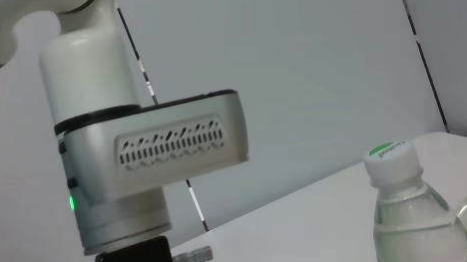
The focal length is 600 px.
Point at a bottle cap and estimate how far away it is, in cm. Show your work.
Location: (391, 163)
Edge pixels: (367, 171), (417, 154)
Span in the image = √((417 - 367)² + (171 - 154)²) = 53 px
Actual span ≈ 3.2 cm
Depth = focal length · actual span / span in the image = 600 · 3.2 / 53 = 36.2 cm
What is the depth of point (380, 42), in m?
0.922
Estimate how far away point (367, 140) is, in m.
0.932
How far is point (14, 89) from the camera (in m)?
0.823
